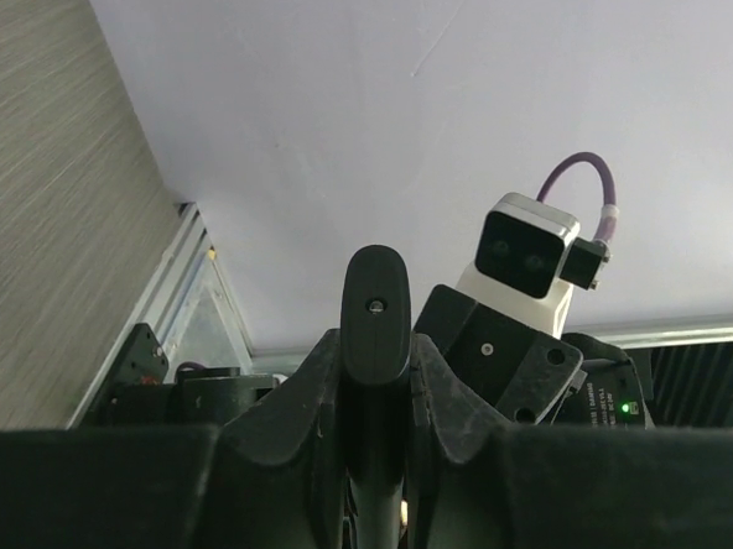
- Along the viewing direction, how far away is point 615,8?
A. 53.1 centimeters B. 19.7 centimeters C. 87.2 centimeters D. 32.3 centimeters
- A.
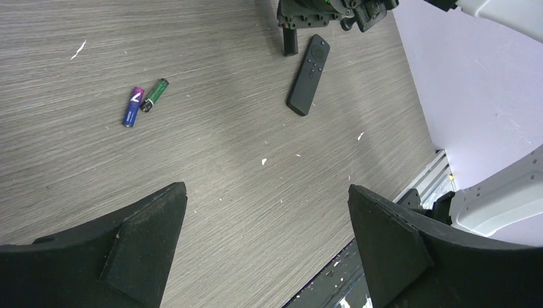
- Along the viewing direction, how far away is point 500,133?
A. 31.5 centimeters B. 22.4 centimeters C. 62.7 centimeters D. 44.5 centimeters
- C.
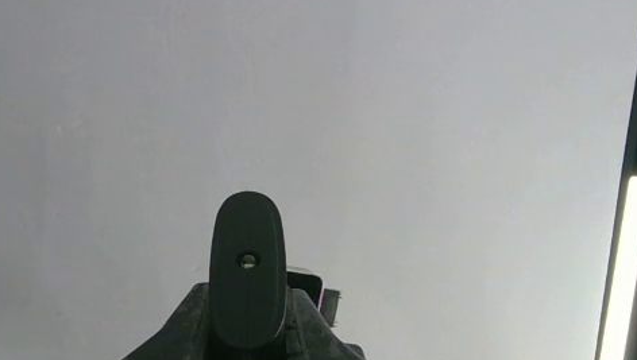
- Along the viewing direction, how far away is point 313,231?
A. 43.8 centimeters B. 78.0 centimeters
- B.
